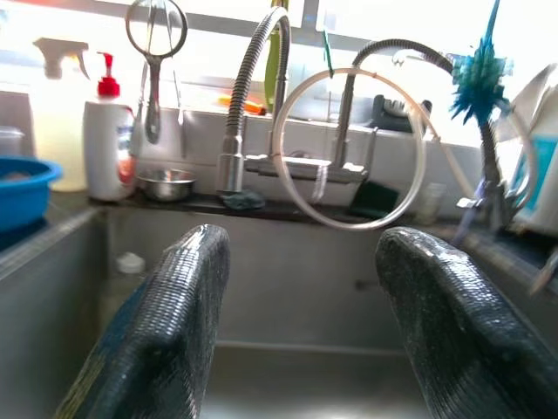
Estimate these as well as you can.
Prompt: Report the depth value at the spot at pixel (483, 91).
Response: Approximately 35.5cm.

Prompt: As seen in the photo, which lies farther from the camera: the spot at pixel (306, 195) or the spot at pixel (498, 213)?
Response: The spot at pixel (306, 195).

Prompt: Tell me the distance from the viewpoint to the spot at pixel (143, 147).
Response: Approximately 52.7cm.

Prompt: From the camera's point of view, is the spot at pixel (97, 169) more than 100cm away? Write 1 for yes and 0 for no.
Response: 0

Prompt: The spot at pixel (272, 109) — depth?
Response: Approximately 50.2cm.

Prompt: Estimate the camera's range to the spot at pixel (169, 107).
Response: Approximately 52.1cm.

